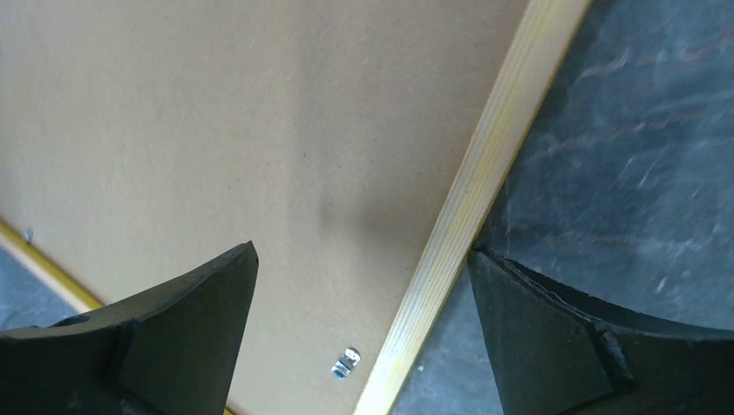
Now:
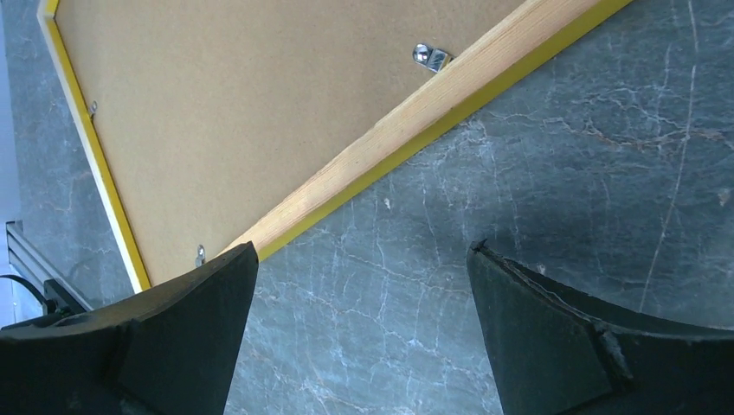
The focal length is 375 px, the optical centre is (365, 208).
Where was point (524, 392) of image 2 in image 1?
on the gripper
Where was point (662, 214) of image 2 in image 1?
hidden
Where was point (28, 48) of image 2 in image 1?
out of view
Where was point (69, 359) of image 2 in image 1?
on the gripper
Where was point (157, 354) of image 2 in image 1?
on the gripper
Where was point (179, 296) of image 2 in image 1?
on the gripper
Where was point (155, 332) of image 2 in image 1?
on the gripper
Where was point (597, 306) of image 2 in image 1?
on the gripper
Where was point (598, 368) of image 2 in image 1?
on the gripper
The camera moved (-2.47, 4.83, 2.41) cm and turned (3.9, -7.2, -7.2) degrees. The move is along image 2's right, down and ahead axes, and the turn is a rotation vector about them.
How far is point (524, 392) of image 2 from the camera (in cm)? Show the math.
In image 1: it moves with the camera, so can't triangulate
Depth by eye ≈ 9.8 cm
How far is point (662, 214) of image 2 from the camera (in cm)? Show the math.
In image 1: hidden, so can't triangulate
Depth by eye ≈ 11.9 cm
